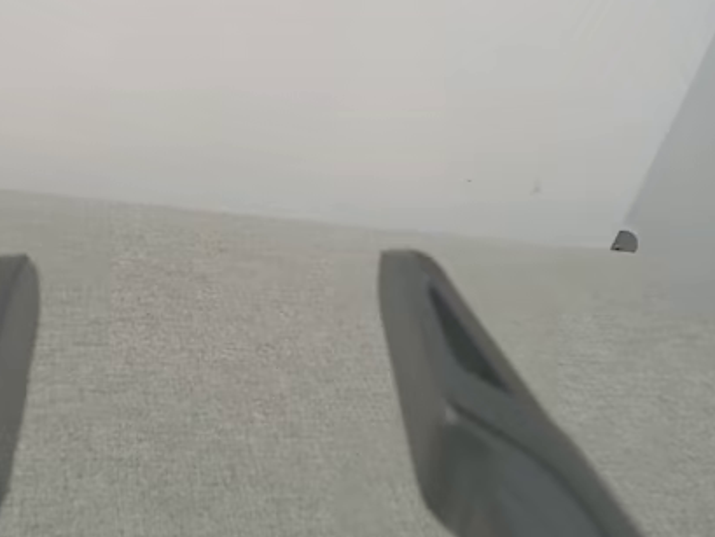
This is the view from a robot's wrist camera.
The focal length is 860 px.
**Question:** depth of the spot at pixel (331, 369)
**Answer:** Looks like 0.352 m.

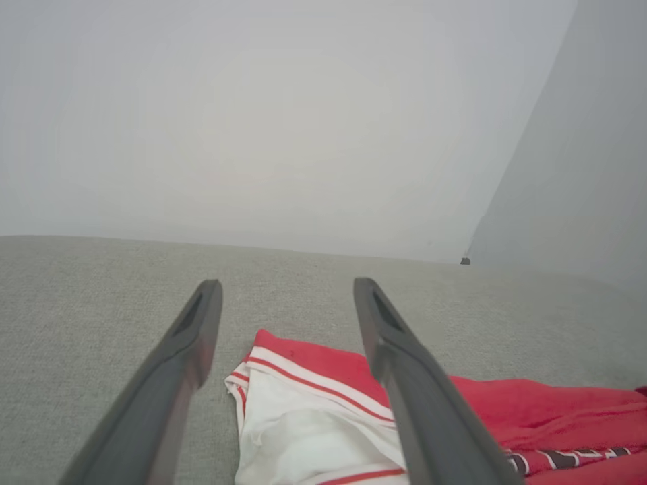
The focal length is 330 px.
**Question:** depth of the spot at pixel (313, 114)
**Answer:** Looks like 0.605 m.

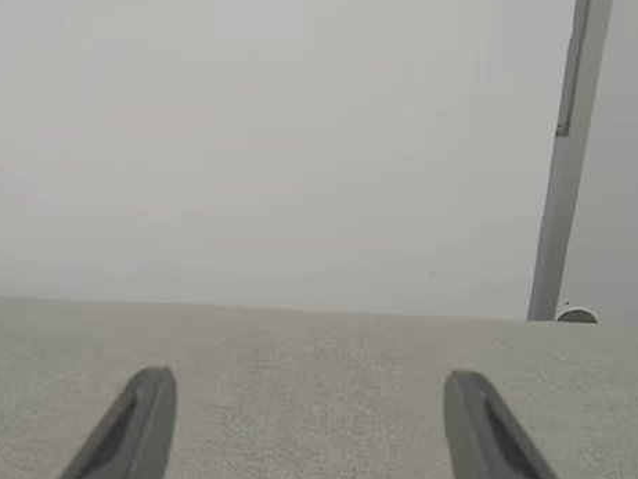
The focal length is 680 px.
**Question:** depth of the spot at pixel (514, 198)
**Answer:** Looks like 0.667 m.

